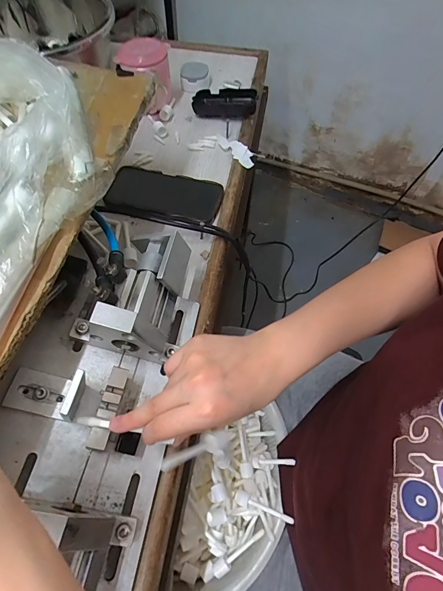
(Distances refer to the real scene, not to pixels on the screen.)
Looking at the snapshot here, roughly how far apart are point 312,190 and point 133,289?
1.458m

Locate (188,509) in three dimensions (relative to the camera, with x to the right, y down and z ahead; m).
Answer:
(-0.043, 0.285, 0.456)

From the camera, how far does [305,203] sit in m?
1.588

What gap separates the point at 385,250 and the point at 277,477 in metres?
1.190

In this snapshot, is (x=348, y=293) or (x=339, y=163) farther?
(x=339, y=163)

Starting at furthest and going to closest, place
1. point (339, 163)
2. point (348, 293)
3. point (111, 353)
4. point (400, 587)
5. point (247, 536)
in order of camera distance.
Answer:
point (339, 163) > point (247, 536) > point (111, 353) > point (348, 293) > point (400, 587)

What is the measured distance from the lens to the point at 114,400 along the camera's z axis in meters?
0.302

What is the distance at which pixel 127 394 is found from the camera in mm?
338

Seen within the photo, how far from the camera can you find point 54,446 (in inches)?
11.90

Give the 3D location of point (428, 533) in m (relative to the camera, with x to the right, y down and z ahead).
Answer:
(0.115, 0.132, 0.190)

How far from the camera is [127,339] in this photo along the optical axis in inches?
12.34

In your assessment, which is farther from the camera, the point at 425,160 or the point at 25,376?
the point at 425,160

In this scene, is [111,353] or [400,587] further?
[111,353]

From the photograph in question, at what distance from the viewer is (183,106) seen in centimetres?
63.9

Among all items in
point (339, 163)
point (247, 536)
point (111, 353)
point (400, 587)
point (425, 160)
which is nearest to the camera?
point (400, 587)

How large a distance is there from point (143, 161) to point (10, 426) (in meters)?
0.421

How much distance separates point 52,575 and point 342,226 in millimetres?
1562

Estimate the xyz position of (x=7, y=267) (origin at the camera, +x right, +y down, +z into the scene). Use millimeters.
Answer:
(-157, -20, 250)

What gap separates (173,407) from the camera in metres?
0.260

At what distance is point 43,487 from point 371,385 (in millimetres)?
290

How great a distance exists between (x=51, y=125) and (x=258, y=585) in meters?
0.560

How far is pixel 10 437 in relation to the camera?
0.967 ft

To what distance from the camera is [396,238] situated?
145.7cm
